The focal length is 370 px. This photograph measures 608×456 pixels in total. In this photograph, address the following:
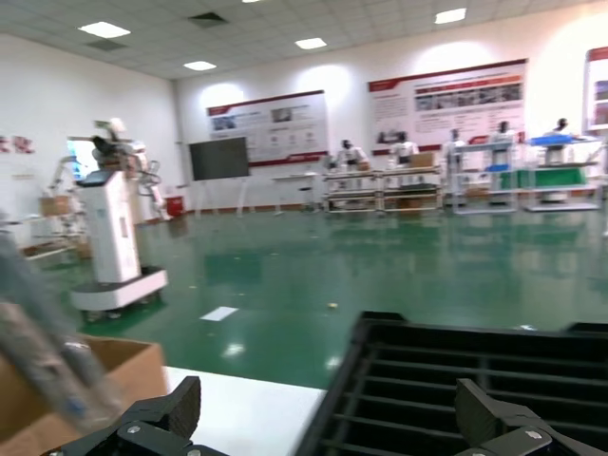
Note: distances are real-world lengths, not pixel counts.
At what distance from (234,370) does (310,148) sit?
5447 millimetres

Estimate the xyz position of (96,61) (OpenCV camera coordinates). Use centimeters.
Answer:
(-351.4, -283.8, 617.3)

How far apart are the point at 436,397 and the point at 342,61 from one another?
23.078 ft

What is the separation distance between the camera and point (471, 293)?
2854mm

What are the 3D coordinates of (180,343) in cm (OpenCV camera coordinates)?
(-84.8, 76.1, 249.7)

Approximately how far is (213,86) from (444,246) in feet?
18.438

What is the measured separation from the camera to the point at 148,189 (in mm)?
3189

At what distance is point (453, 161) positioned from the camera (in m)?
5.828

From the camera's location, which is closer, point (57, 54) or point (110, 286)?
point (110, 286)

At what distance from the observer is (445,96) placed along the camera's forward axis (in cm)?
616.3

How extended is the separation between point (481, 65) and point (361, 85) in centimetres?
194.8

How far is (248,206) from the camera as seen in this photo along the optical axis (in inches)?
288.03

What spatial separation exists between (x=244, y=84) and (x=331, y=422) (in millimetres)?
7577

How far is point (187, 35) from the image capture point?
5.626 m

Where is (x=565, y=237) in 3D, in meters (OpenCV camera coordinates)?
(2.839, 0.072, 4.028)

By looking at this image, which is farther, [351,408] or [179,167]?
[179,167]

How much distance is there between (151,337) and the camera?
102.78 inches

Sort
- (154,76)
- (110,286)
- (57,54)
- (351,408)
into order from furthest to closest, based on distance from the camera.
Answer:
(154,76), (57,54), (110,286), (351,408)

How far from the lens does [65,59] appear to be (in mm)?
5709

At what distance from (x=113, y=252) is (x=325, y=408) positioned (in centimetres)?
301.9

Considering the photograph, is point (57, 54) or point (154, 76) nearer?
point (57, 54)

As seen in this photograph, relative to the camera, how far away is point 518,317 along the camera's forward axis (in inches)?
94.50

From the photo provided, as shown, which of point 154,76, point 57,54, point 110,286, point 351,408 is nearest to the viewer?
point 351,408
